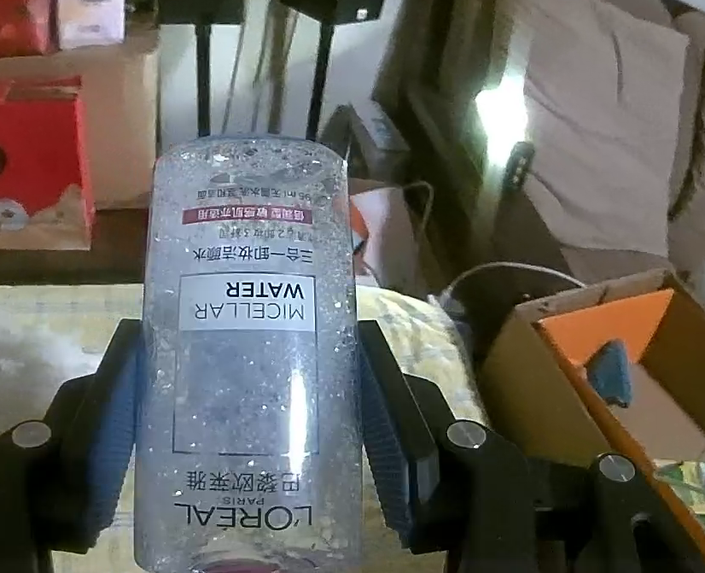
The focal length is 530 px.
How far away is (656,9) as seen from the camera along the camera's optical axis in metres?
0.978

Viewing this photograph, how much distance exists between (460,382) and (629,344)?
229 mm

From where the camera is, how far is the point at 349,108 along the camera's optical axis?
1.108 metres

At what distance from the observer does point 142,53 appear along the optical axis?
2.021 feet

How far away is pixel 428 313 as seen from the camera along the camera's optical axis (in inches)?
18.99

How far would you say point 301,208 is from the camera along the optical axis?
112 mm

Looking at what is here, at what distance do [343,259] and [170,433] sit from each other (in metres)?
0.052

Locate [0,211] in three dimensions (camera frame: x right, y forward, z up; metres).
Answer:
(-0.470, 0.591, 0.089)

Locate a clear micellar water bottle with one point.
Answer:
(247,335)

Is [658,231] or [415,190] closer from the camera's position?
[415,190]

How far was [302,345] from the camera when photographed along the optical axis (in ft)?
0.337

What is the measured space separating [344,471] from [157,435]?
0.123 ft

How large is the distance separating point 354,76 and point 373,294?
0.781 metres

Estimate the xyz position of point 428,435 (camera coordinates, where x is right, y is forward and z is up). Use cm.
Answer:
(1.4, 9.0, -2.6)

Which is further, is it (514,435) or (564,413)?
(514,435)

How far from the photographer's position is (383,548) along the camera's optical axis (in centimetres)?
31.0

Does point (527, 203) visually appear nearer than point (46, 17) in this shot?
No

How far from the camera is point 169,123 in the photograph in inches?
39.14
